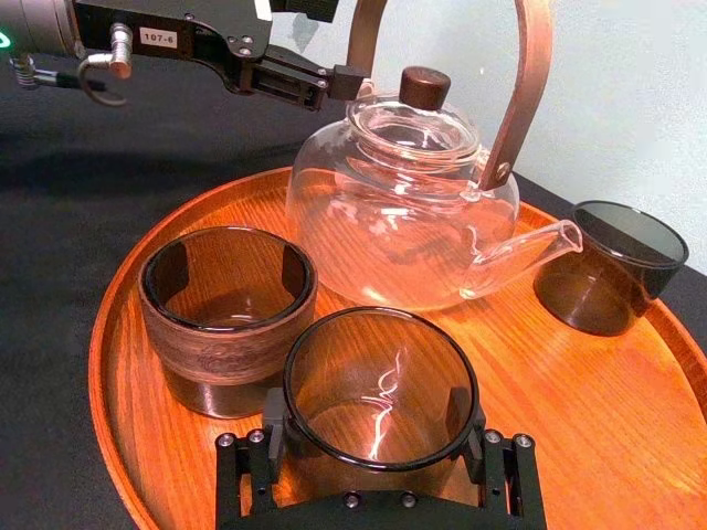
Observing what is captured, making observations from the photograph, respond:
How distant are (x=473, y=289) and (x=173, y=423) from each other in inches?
6.38

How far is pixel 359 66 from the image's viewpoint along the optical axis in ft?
0.884

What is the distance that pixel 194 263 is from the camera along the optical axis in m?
0.201

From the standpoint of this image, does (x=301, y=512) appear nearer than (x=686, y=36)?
Yes

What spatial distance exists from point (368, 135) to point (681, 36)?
0.929 feet

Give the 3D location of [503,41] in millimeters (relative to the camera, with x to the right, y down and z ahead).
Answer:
(151, -236, 442)

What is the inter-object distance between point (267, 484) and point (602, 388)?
7.45 inches

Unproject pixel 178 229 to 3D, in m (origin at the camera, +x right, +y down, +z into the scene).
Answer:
(-0.117, -0.028, 0.287)

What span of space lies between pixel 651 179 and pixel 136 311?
41.1 cm

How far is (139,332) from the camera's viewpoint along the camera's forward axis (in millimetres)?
219

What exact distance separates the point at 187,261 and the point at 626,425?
0.758 ft

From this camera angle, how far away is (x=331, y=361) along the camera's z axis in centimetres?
18.4

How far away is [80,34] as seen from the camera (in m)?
0.221

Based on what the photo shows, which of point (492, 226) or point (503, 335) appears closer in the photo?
point (492, 226)

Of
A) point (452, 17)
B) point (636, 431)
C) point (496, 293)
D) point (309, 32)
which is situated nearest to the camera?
point (636, 431)

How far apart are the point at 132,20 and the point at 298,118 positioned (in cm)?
27.6

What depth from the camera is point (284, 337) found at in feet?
0.554

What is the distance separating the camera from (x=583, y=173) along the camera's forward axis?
41.6 cm

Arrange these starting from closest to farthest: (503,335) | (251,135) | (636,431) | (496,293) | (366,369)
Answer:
1. (366,369)
2. (636,431)
3. (503,335)
4. (496,293)
5. (251,135)

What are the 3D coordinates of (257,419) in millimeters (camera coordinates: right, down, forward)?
(-43, 65, 193)

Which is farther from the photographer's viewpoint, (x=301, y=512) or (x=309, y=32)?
(x=309, y=32)

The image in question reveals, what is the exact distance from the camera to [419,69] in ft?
0.770

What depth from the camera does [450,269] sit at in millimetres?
232
